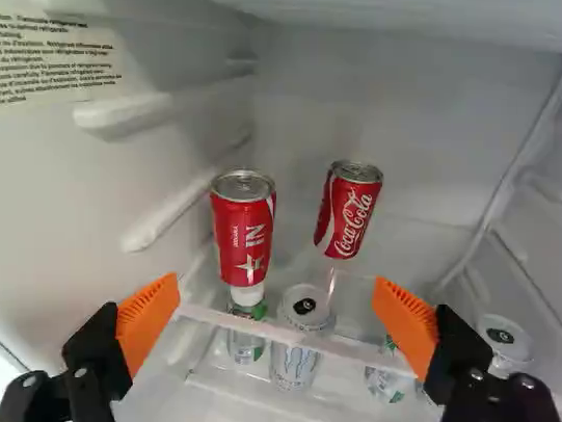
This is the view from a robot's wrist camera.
- I need the width of the tall red can at column 352, row 186.
A: 5 cm
B: 3 cm
- A
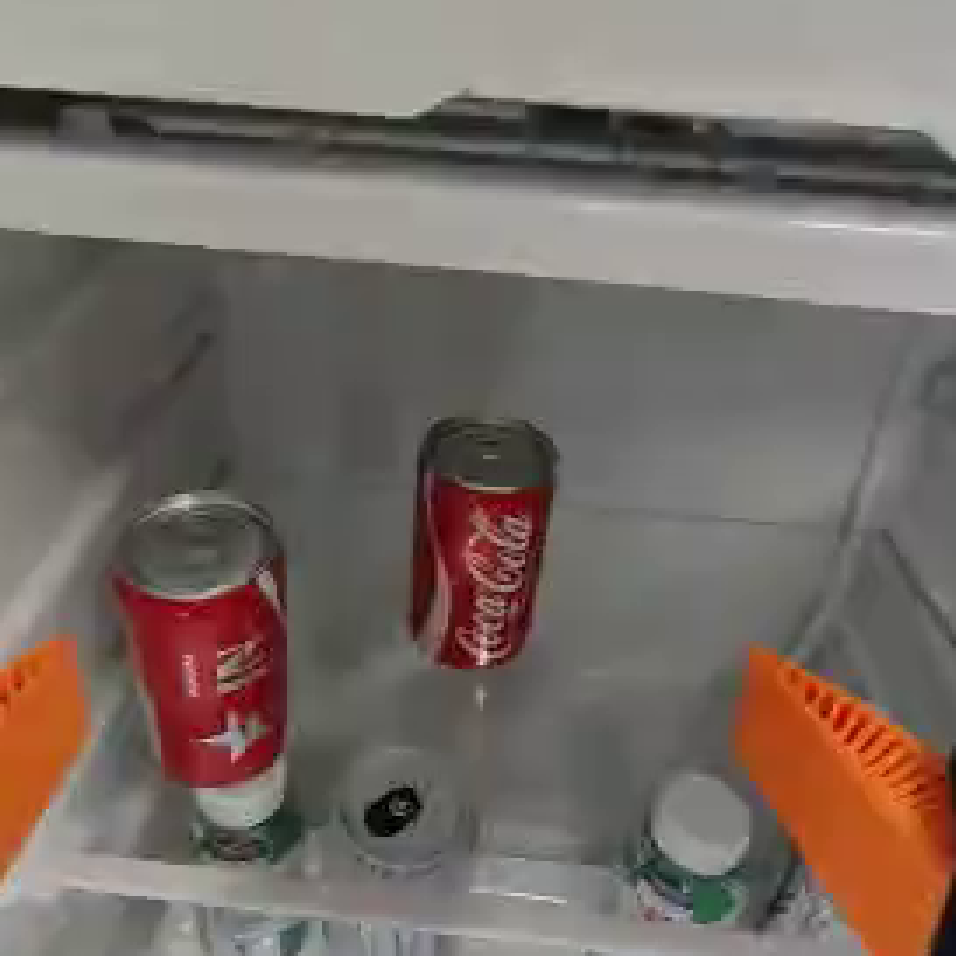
- I need the width of the red can at column 481, row 470.
A: 5 cm
B: 3 cm
- A
